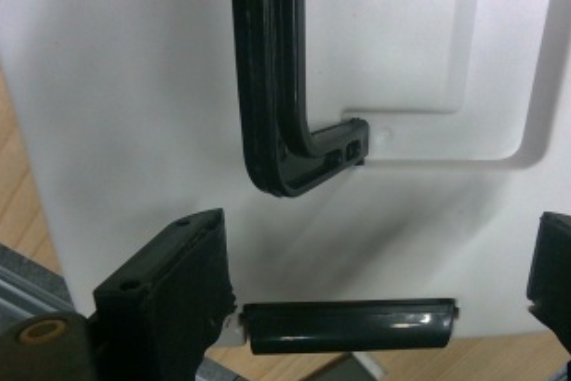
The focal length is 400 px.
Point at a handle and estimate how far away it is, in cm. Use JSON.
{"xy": [275, 118], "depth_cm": 6.6}
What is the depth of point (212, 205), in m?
0.099
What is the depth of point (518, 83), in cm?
11.0
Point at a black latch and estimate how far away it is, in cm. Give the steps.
Location: (349, 324)
Edge pixels: (246, 329), (452, 323)
Apparent size = √((452 - 246)² + (329 - 323)²) = 206 px
Actual size ≈ 6.6 cm
Distance = focal length · actual size / apparent size = 400 · 6.6 / 206 = 12.8 cm
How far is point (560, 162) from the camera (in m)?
0.116
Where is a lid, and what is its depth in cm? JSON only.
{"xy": [137, 138], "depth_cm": 10.5}
